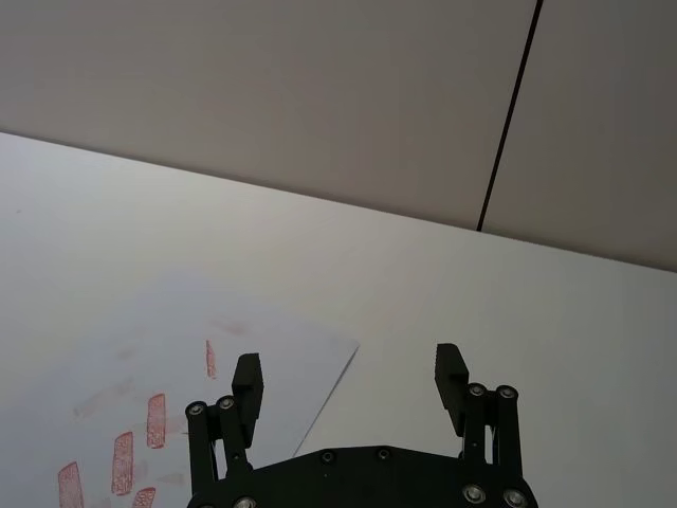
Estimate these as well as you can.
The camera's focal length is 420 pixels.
Query: Which one is more in the foreground, the point at x=104, y=179 or the point at x=626, y=113?
Result: The point at x=626, y=113.
Query: How far into the scene is the point at x=136, y=248, counting from the camera, in mm? A rough figure will do. Say it as you would aloud.
Result: Four hundred twenty-five millimetres.
Query: what is distance of the point at x=593, y=144 to the camera
Give it in mm. A rough figure will do. Say it as you would aloud.
Result: Three hundred thirty-three millimetres.
Query: From this vantage point, how far off is the point at x=360, y=21, in mm? A rough figure will do. Say it as you would aloud.
Result: Three hundred forty-four millimetres.
Query: What's the camera's distance to the point at x=305, y=349, in mm? A rough figure will do. Say it as you would aloud.
Result: Three hundred thirty-four millimetres.
